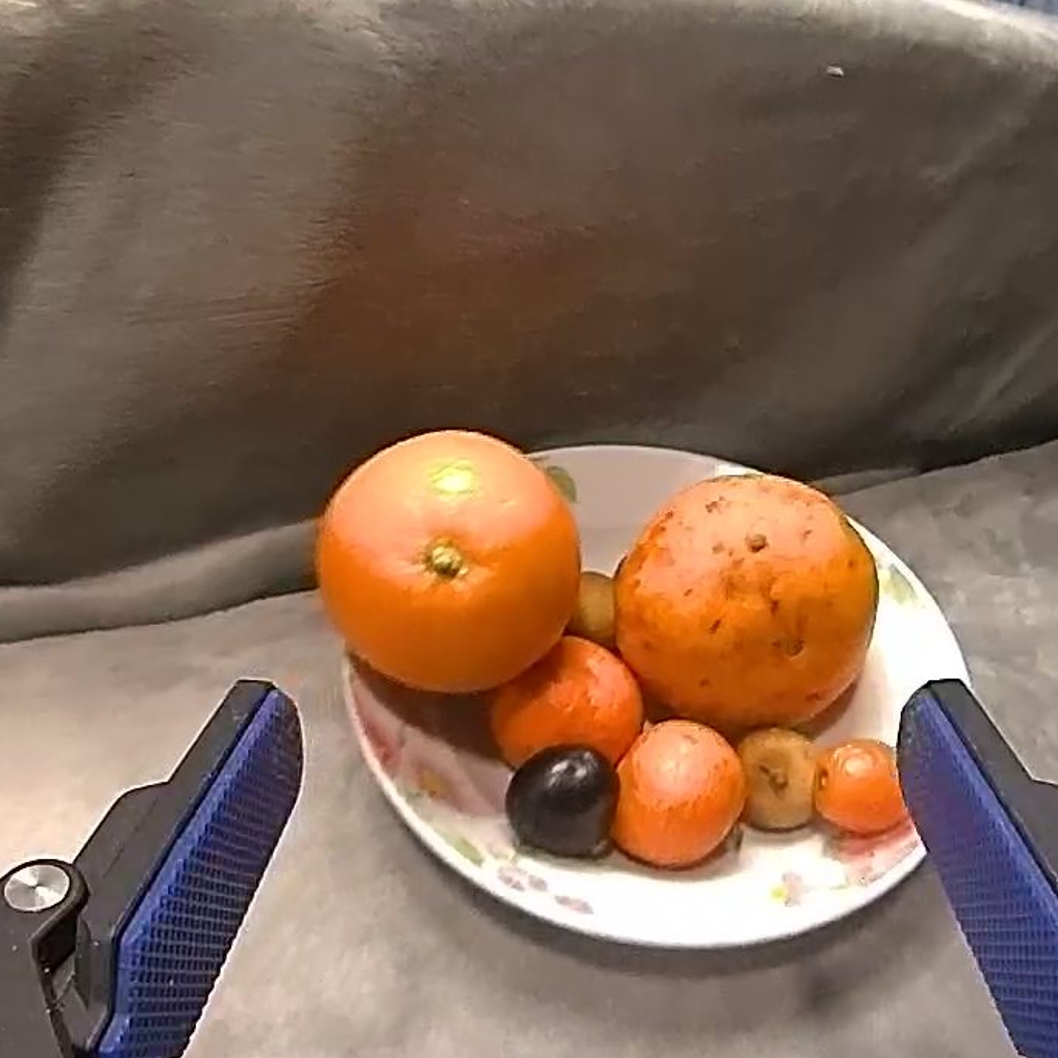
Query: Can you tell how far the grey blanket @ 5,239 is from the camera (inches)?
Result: 8.0 in
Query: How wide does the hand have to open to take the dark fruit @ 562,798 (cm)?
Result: 2.6 cm
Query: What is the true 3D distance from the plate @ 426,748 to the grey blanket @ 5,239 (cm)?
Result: 16.9 cm
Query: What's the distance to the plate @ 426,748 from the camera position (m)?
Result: 0.229 m
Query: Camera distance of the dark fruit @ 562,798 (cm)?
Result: 20.8 cm
